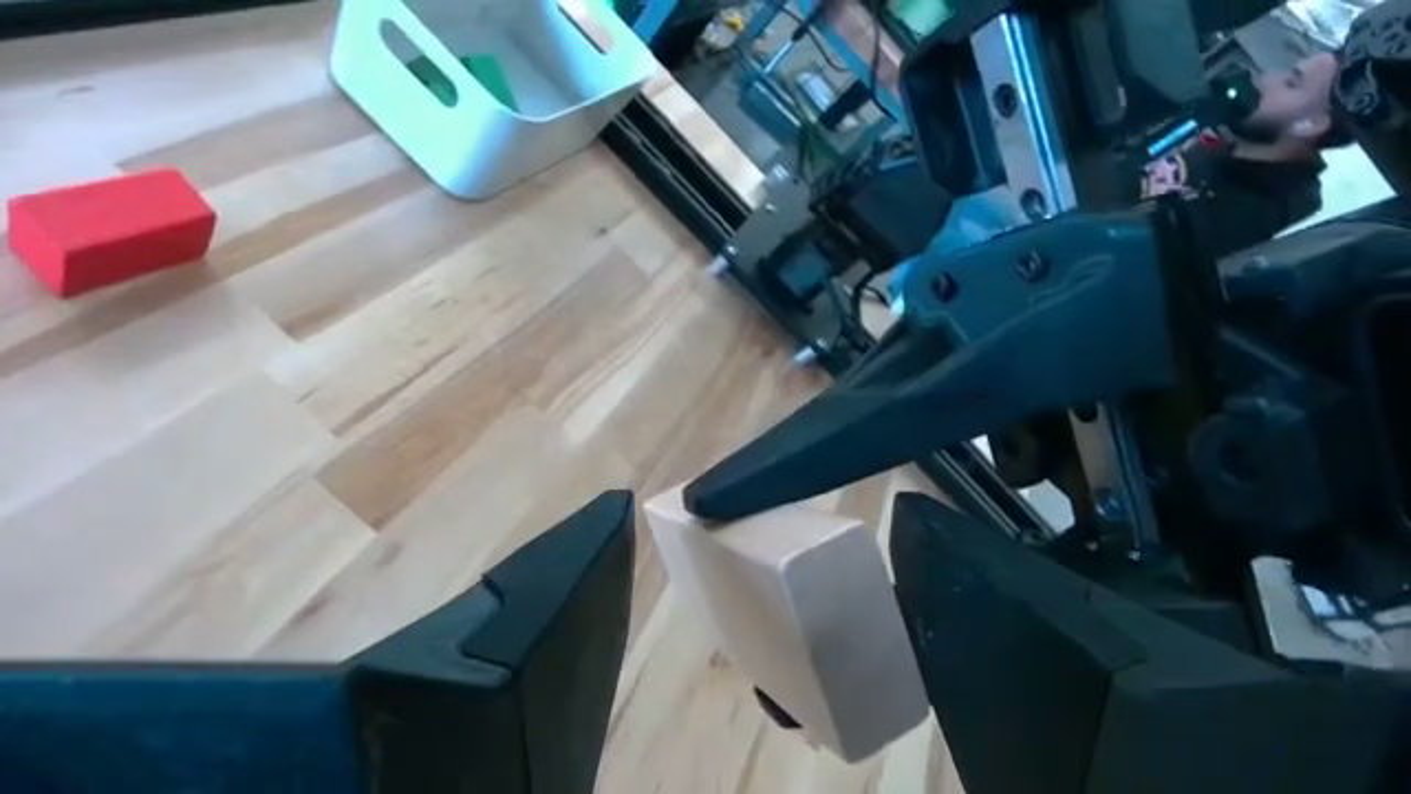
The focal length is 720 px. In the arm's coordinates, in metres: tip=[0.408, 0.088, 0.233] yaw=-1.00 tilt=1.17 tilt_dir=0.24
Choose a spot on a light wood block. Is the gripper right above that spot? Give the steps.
Light wood block: at (805, 607)
Going straight down, the gripper lands at: (775, 528)
Error right in the image ≈ -0.004 m
Error up in the image ≈ -0.018 m
Image right, in the arm's axes = (cos(yaw), sin(yaw)) = (cos(-1.00), sin(-1.00)) = (0.540, -0.841)
Image up, in the arm's axes = (-sin(yaw), cos(yaw)) = (0.841, 0.540)
Move = error right × image right + error up × image up = -0.004 × (0.540, -0.841) + (-0.018) × (0.841, 0.540) = (-0.017, -0.006) m
Goal = tip + move = (0.408, 0.088) + (-0.017, -0.006) = (0.391, 0.082) m
Length of the move = √((-0.017)² + (-0.006)²) = 0.018 m
Lined up (within 0.02 m)? 0.018 < 0.02, so yes
